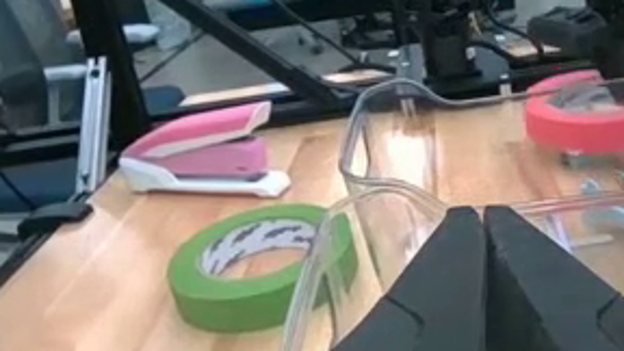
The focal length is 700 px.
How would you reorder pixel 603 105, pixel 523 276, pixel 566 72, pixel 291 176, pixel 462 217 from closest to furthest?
pixel 523 276 → pixel 462 217 → pixel 603 105 → pixel 291 176 → pixel 566 72

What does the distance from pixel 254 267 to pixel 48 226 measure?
0.261 metres

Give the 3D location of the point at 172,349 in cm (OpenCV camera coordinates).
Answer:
(-8.0, 10.2, 44.5)

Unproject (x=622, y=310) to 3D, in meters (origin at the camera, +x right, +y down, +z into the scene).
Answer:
(0.032, 0.014, 0.069)

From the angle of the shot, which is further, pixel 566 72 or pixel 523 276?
pixel 566 72

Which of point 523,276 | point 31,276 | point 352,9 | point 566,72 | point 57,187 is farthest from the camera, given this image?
point 352,9

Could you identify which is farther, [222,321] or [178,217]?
[178,217]

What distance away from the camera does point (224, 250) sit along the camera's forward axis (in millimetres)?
507

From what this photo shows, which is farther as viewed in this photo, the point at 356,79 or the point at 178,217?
the point at 356,79

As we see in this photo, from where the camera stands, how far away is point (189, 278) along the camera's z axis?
47.0 cm

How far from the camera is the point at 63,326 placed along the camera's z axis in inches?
19.78

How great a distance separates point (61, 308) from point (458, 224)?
0.476 meters

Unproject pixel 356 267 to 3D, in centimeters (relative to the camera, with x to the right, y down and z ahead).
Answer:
(3.1, 6.0, 47.4)

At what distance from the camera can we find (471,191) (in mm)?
547

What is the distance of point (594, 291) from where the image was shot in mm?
74

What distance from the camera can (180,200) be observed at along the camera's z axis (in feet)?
2.140

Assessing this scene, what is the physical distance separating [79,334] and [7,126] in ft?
1.638

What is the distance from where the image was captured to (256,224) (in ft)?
1.736

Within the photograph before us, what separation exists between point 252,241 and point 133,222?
6.31 inches

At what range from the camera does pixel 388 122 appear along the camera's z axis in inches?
28.74

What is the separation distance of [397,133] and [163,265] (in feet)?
0.864

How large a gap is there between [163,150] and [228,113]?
0.083 meters

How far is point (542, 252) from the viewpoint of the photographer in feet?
0.280
